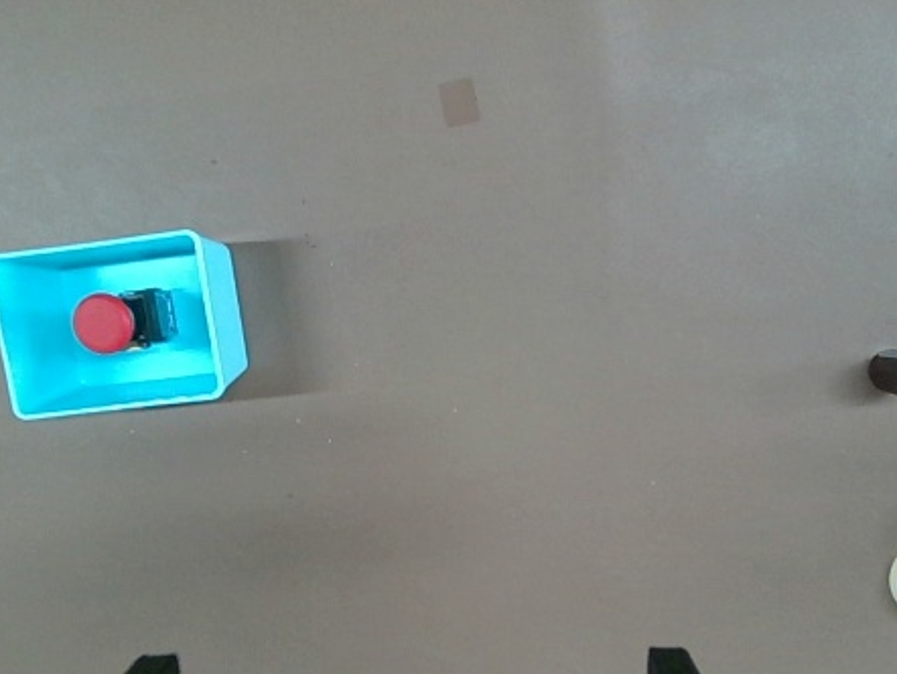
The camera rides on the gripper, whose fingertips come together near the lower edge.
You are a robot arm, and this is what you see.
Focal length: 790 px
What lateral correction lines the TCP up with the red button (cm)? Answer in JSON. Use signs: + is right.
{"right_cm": -22.1}

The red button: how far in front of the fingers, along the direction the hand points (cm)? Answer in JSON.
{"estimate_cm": 33.8}

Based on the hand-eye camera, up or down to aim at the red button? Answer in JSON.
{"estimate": "up"}

